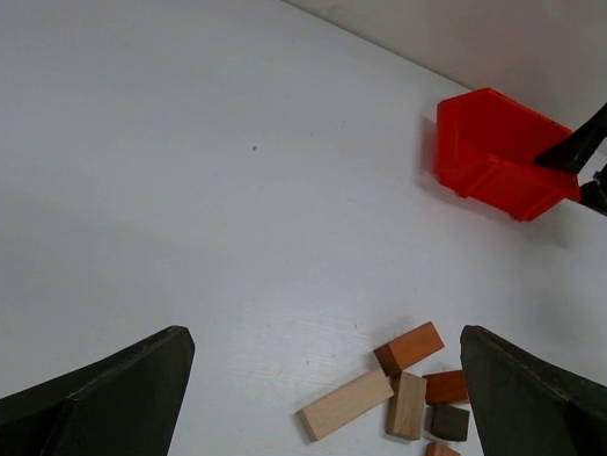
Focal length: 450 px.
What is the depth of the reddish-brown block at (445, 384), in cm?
43.5
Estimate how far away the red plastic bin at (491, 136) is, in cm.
55.9
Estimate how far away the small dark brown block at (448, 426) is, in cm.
42.4
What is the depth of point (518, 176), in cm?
53.5
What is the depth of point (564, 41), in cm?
60.0
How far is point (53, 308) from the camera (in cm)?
35.2
